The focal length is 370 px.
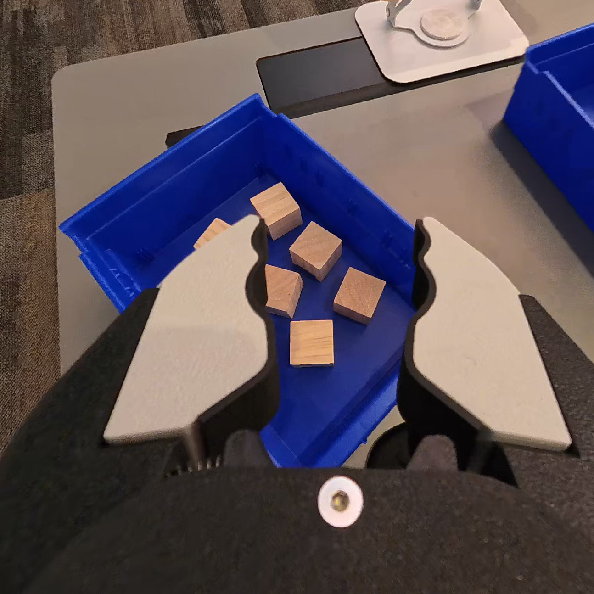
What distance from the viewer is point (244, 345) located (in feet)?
0.266

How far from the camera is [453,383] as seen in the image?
70 millimetres

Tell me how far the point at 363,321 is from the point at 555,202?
0.899ft

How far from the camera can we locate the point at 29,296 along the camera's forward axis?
1.251 metres

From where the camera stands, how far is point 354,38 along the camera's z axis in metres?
0.484

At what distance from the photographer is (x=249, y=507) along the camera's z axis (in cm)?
5.5

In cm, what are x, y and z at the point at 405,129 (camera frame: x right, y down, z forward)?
(14.3, -21.8, 43.5)

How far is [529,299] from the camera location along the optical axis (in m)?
0.085

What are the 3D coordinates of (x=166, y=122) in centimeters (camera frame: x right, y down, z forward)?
(-16.3, -22.8, 47.3)

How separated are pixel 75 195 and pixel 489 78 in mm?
552

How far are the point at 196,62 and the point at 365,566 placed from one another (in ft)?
1.956

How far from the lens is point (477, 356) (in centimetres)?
7.4

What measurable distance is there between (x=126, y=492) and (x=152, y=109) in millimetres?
528

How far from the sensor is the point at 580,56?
0.364 m

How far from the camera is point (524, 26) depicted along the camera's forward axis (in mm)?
458

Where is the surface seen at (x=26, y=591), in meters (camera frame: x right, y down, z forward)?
(-0.030, 0.032, 0.052)

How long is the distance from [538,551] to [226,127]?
0.378m

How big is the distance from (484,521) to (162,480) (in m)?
0.046
